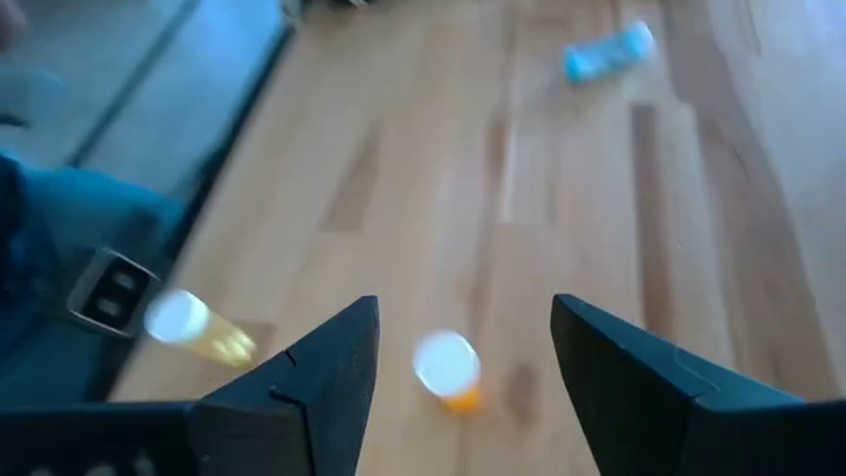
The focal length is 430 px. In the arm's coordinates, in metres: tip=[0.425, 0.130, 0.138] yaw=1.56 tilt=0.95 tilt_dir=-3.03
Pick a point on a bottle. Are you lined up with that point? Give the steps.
Bottle: at (447, 366)
Where the gripper would land if lowered vertically: (496, 418)
Error right in the image ≈ -0.018 m
Error up in the image ≈ 0.011 m
Image right, in the arm's axes = (cos(yaw), sin(yaw)) = (cos(1.56), sin(1.56)) = (0.011, 1.000)
Image up, in the arm's axes = (-sin(yaw), cos(yaw)) = (-1.000, 0.011)
Move = error right × image right + error up × image up = -0.018 × (0.011, 1.000) + 0.011 × (-1.000, 0.011) = (-0.011, -0.018) m
Target = tip + move = (0.425, 0.130) + (-0.011, -0.018) = (0.414, 0.112) m
Distance to move = √((-0.011)² + (-0.018)²) = 0.021 m
Lined up (within 0.02 m)? 0.021 ≥ 0.02, so no
